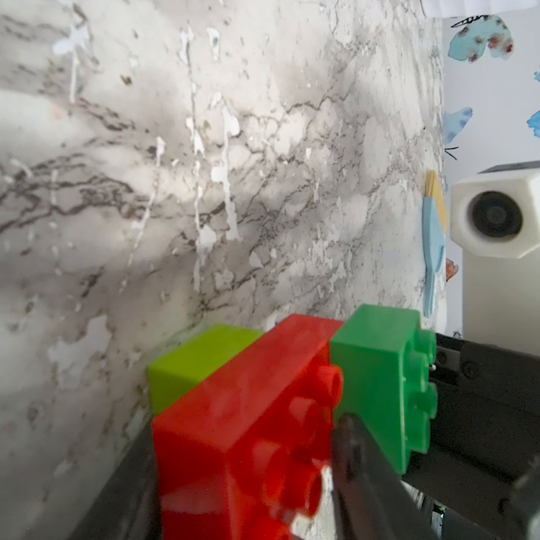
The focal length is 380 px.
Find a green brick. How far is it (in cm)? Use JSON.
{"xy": [179, 369], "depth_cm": 9.2}
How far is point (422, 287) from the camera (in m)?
0.39
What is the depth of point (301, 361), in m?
0.09
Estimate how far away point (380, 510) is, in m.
0.06
